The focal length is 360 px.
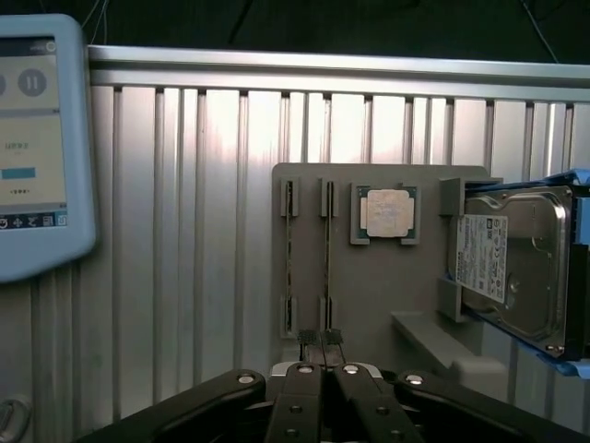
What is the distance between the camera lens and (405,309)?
1.146ft

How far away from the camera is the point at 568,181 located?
206 mm

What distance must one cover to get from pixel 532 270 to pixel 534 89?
222 millimetres

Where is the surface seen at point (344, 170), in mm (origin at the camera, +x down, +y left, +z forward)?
(-53, -48, 344)

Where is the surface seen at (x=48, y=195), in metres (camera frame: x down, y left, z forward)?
(-0.027, 0.211, 0.309)

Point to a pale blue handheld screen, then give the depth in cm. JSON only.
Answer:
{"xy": [37, 139], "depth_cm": 30.9}

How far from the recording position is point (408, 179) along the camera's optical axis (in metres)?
0.34

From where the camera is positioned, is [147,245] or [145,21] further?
[145,21]

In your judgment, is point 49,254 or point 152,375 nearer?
point 49,254

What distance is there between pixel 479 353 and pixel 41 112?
463mm

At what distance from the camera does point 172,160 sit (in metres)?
0.34

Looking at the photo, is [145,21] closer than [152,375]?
No

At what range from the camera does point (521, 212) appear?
0.24m

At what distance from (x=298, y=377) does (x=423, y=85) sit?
32.8 cm

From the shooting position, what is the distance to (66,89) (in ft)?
1.01

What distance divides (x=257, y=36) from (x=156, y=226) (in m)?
0.95

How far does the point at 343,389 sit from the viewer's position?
3.78 inches

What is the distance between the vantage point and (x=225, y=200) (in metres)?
0.35
